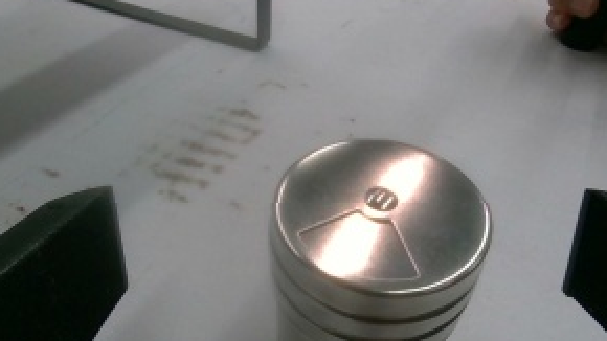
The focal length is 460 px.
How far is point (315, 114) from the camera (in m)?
0.240
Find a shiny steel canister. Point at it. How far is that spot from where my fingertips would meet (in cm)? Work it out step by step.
Where the fingertips would meet: at (338, 195), depth ≈ 11.2 cm
Shiny steel canister: at (381, 224), depth ≈ 8.1 cm
Ahead = object depth - fingertip depth = 8.1 - 11.2 = -3.1 cm
Right of the fingertips ≈ 0.5 cm
Down from the fingertips ≈ 0.5 cm
Distance = sqrt(ahead^2 + right^2 + down^2) = sqrt((-3.1)^2 + 0.5^2 + 0.5^2) = 3.2 cm
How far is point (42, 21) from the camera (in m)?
0.311
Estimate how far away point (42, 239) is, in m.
0.064
